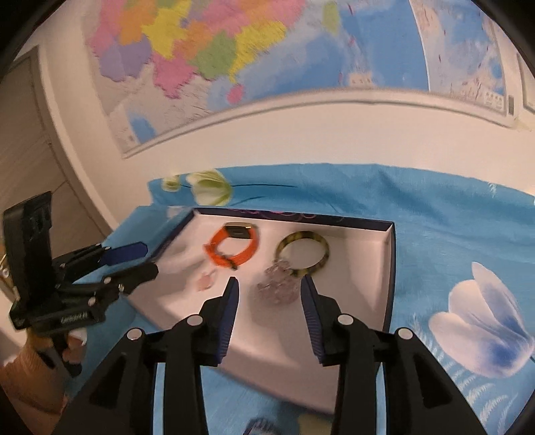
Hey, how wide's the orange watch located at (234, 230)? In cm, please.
Looks like 6.7 centimeters.
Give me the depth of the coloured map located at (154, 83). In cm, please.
I'd estimate 29.2 centimeters.
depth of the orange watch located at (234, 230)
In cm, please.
That's 27.1 centimeters.
